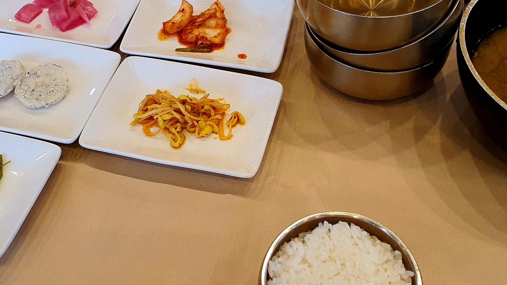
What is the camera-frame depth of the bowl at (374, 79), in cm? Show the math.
Edge pixels: (303, 37), (450, 52)
Actual size across the view ≈ 14.4 cm
Apparent size = √((450 - 303)² + (52 - 37)²) = 148 px
Focal length ≈ 580 px
Distance from the camera = focal length × actual size / apparent size = 580 × 14.4 / 148 = 56.4 cm
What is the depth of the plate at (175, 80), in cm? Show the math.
Edge pixels: (99, 100), (270, 132)
Actual size across the view ≈ 16.0 cm
Apparent size = √((270 - 99)² + (132 - 100)²) = 174 px
Distance from the camera = focal length × actual size / apparent size = 580 × 16.0 / 174 = 53.3 cm
